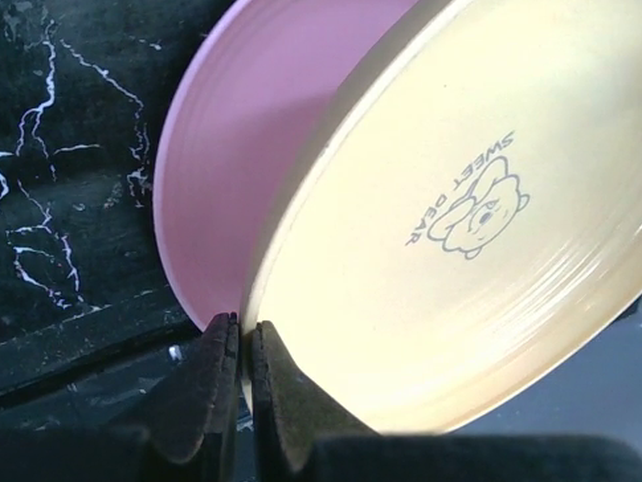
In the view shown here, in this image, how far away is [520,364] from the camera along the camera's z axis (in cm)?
24.6

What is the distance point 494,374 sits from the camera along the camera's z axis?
0.245 m

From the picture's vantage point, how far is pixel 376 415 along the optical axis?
21.6 centimetres

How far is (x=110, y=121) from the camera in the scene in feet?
0.693

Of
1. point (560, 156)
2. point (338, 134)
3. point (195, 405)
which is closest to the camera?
point (195, 405)

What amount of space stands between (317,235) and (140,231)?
0.111m

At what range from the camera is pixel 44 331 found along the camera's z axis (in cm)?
23.5

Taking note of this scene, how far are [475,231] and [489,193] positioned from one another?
0.016 metres

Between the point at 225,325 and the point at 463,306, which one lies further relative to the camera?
the point at 463,306

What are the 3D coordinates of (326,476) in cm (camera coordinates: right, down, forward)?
(0.0, 1.4, 3.3)

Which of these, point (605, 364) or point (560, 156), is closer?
point (560, 156)

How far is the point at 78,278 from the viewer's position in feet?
0.759

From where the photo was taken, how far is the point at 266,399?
90mm

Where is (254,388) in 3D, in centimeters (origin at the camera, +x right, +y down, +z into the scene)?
(-1.2, 2.6, 9.9)

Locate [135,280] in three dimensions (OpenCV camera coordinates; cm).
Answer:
(-8.2, 1.7, 24.6)

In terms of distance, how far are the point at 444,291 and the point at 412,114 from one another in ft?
0.285

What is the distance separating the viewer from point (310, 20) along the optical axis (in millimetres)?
222

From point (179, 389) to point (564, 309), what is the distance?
0.197 metres

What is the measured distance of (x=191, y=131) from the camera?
21.1 centimetres

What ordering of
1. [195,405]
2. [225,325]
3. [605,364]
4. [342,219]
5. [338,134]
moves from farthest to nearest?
[605,364], [342,219], [225,325], [338,134], [195,405]

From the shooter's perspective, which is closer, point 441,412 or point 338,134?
point 338,134

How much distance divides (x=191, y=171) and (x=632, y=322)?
0.397 m

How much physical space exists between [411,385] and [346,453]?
7.93 inches
